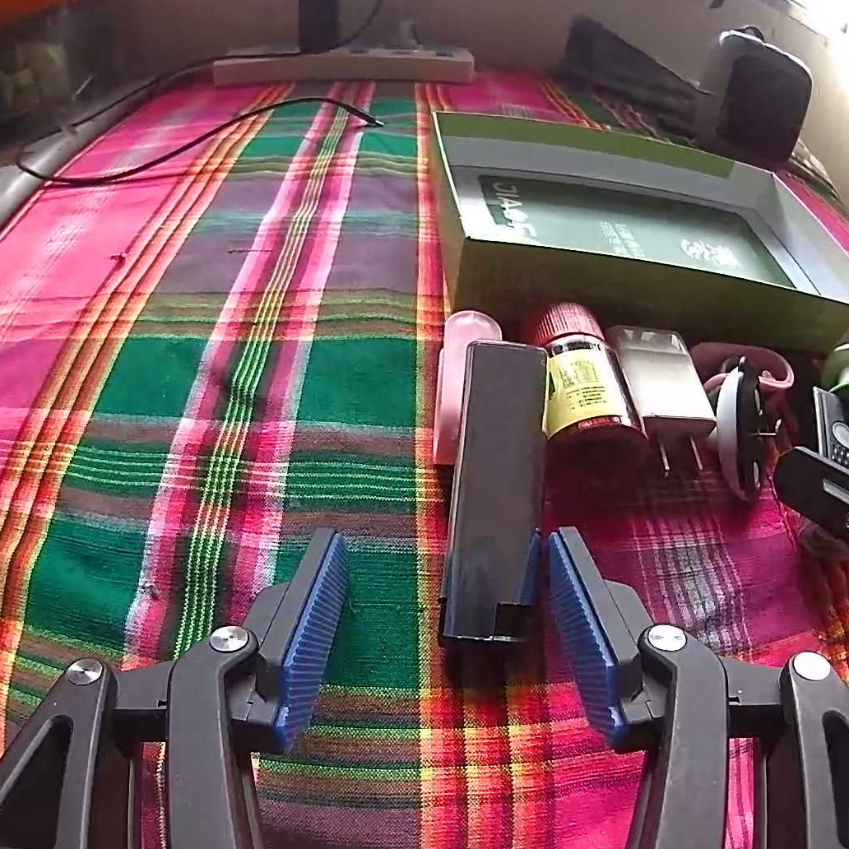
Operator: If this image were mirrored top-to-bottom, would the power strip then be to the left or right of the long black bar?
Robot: left
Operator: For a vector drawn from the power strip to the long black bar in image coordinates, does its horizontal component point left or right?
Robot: right
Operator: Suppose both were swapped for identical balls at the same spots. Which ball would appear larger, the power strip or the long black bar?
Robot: the long black bar
